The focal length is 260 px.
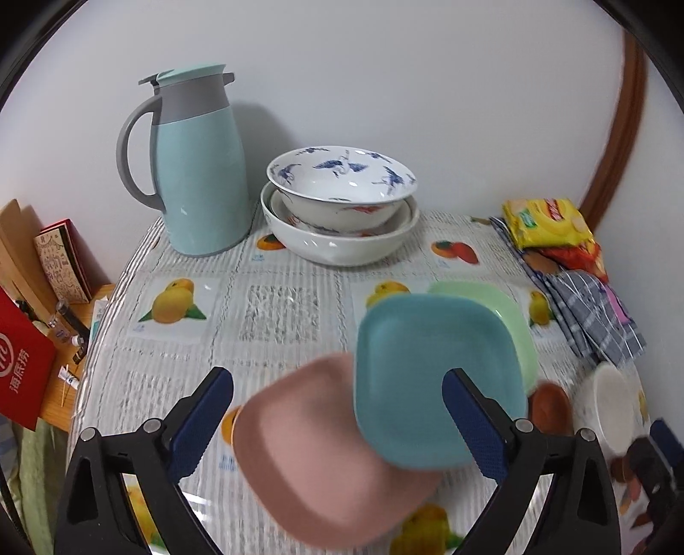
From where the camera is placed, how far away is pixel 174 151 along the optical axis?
20.6cm

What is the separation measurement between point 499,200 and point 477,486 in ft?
1.67

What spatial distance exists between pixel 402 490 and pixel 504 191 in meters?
0.54

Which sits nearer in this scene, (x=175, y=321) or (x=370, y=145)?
(x=175, y=321)

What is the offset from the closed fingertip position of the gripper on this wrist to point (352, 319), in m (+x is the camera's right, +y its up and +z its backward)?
(0.015, 0.012, -0.134)

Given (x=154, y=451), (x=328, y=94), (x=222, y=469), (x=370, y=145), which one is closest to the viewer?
(x=154, y=451)

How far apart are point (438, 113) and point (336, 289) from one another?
329mm

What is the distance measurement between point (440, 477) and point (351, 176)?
0.38 meters

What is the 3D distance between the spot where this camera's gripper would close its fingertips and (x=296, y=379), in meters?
0.08

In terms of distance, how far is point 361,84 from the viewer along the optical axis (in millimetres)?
286

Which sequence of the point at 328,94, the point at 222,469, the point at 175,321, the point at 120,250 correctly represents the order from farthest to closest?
the point at 120,250 > the point at 328,94 > the point at 175,321 > the point at 222,469

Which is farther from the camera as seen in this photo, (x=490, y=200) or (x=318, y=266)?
(x=490, y=200)

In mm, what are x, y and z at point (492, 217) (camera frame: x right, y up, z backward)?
(309, 158, -441)

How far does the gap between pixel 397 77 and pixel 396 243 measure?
0.27 metres

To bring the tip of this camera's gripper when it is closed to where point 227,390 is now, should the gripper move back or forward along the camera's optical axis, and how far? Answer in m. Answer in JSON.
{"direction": "back", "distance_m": 0.029}

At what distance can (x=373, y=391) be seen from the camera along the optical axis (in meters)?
0.19

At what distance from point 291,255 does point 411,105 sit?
0.975 ft

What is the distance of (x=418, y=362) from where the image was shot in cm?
20.8

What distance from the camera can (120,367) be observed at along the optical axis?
196mm

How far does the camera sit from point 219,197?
0.896 feet

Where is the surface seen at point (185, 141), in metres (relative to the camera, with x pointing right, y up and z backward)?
(-0.157, 0.161, -0.204)

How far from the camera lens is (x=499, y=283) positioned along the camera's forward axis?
13.01 inches

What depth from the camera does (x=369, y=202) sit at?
0.780 ft

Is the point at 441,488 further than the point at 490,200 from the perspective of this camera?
No

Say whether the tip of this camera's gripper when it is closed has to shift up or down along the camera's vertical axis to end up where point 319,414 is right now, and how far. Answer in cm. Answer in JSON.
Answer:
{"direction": "down", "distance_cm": 6.0}

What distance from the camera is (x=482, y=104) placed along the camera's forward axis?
0.30 metres

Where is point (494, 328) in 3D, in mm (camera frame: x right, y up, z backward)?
(139, -27, -202)
